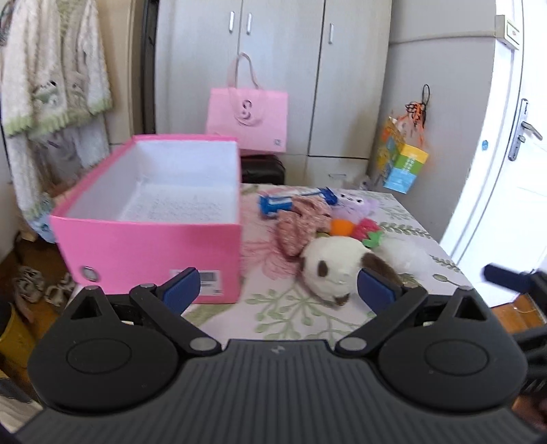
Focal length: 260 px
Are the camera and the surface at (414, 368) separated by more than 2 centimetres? Yes
